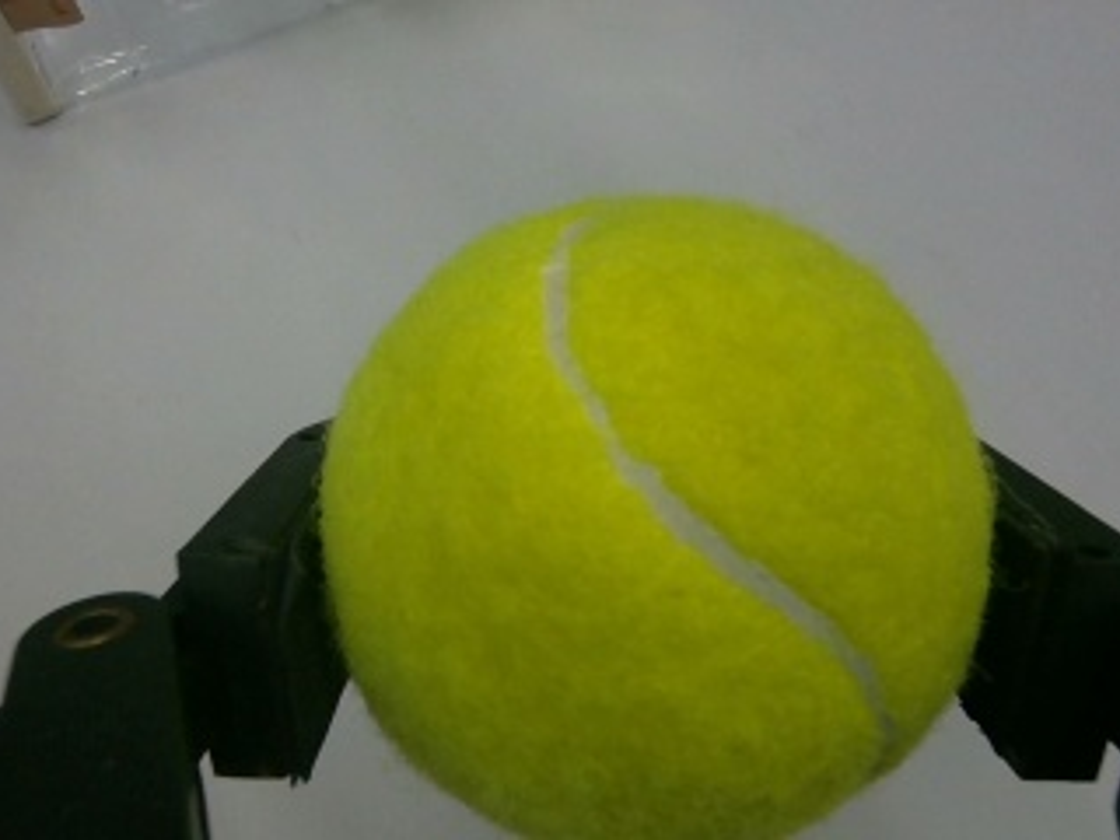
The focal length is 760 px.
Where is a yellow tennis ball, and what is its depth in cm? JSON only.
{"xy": [659, 491], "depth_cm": 5.2}
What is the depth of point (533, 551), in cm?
5.3
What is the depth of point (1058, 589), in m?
0.07
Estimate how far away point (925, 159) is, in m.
0.24
